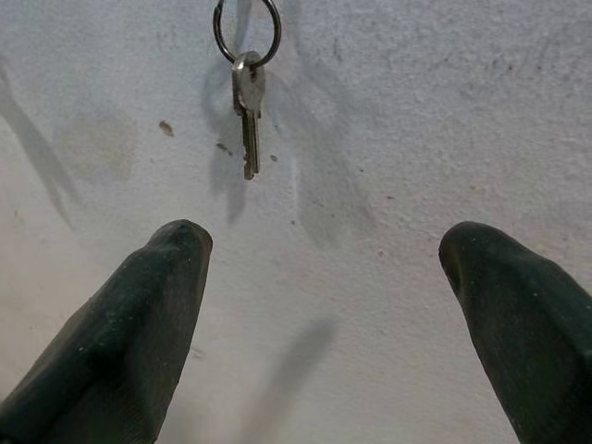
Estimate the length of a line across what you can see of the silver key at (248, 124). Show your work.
Actual size ≈ 4.9 cm
Opposite edges: (248, 52), (248, 178)
Apparent size = 178 − 52 = 126 px
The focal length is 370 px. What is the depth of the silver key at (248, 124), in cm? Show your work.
Depth = focal length × actual size ÷ apparent size = 370 × 4.9 ÷ 126 = 14.4 cm
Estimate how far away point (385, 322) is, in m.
0.178
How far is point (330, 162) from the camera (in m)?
0.149
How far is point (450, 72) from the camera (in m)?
0.113
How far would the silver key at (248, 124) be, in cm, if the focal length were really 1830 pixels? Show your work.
Depth = focal length × actual size ÷ apparent size = 1830 × 4.9 ÷ 126 = 71.2 cm
